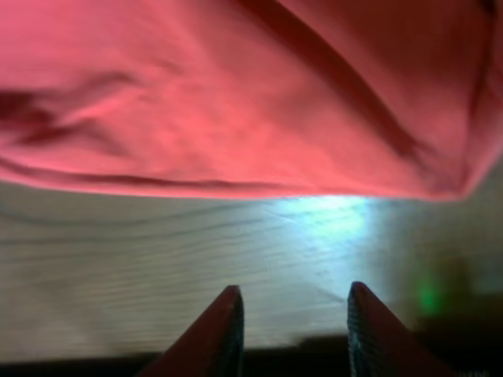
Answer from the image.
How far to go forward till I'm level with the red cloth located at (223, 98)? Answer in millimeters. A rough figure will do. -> 66 millimetres or so.
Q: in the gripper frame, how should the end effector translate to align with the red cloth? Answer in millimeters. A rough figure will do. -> Correction is 28 millimetres left and 47 millimetres up.
